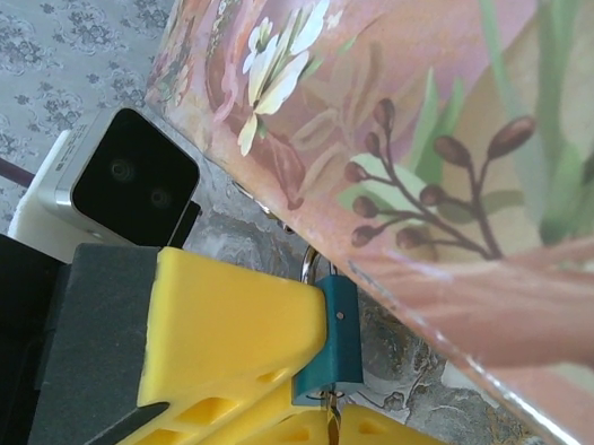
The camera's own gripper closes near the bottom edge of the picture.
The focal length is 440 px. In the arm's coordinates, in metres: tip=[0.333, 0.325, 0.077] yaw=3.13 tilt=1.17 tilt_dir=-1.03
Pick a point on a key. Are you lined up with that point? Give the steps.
Key: pixel (329, 402)
Spot straight below the gripper: (480, 439)
Gap right in the image ≈ 0.003 m
Gap up in the image ≈ 0.005 m
Image right, in the arm's axes = (cos(yaw), sin(yaw)) = (cos(3.13), sin(3.13)) = (-1.000, 0.012)
Image up, in the arm's axes = (-sin(yaw), cos(yaw)) = (-0.012, -1.000)
Move = gap right × image right + gap up × image up = 0.003 × (-1.000, 0.012) + 0.005 × (-0.012, -1.000) = (-0.003, -0.005) m
New position = tip + move = (0.333, 0.325) + (-0.003, -0.005) = (0.330, 0.320) m
Length of the move = √((-0.003)² + (-0.005)²) = 0.006 m
Lined up (within 0.02 m)? 0.006 < 0.02, so yes
